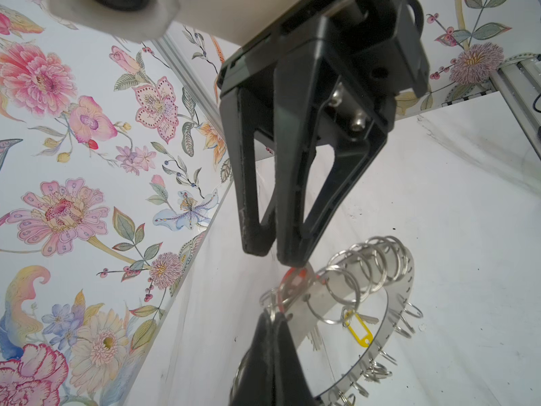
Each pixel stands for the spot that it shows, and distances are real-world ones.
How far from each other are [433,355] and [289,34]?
0.35 meters

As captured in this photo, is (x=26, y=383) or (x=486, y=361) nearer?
(x=486, y=361)

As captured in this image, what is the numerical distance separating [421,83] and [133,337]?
27.17 inches

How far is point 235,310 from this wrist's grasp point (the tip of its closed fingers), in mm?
407

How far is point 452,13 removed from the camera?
45.1 cm

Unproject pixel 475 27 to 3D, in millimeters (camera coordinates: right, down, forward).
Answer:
(425, -338, 457)

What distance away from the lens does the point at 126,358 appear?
0.53m

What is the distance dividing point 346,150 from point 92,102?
0.64m

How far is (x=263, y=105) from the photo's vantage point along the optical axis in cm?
12.7

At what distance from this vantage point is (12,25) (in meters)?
0.43

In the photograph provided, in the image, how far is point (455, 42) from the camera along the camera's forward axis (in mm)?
482

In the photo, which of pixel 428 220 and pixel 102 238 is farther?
pixel 102 238

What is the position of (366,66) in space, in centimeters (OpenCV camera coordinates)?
(4.3, -5.8, 10.1)

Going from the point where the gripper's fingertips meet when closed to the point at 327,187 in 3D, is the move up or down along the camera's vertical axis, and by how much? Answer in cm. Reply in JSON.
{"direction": "up", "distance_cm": 5.6}

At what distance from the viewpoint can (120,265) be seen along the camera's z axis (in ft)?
1.80

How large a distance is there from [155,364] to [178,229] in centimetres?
31.4

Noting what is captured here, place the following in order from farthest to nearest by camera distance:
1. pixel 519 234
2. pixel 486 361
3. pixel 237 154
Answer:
1. pixel 519 234
2. pixel 486 361
3. pixel 237 154

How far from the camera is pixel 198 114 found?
0.78 meters

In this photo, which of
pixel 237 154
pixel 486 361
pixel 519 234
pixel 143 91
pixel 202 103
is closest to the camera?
pixel 237 154

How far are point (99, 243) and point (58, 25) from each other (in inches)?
17.76

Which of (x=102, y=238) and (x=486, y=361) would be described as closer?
(x=486, y=361)

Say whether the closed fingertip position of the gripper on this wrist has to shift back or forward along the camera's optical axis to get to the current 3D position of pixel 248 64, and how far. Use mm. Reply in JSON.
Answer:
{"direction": "forward", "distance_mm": 19}

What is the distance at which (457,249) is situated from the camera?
327 mm

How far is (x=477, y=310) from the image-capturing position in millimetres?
278

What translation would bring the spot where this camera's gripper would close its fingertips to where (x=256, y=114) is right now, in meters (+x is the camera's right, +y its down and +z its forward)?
(-0.008, -0.094, 0.027)

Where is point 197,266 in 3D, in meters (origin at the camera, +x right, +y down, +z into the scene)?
(-0.198, 0.159, 0.621)

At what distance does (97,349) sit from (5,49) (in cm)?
57.9
